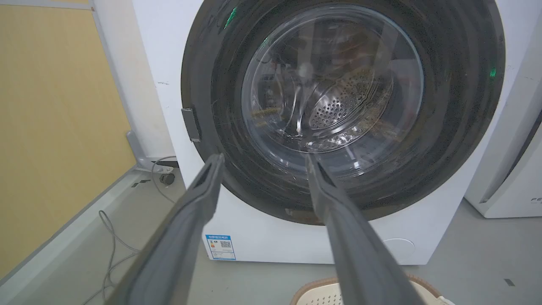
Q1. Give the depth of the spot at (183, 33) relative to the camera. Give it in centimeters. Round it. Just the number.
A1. 32

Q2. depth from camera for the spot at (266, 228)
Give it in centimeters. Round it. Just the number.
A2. 50

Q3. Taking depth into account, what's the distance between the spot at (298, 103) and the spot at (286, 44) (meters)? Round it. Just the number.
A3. 0.11

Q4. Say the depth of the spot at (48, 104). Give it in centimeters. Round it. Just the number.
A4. 63

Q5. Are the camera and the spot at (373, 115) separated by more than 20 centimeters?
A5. yes

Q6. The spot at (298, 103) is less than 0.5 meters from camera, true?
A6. yes

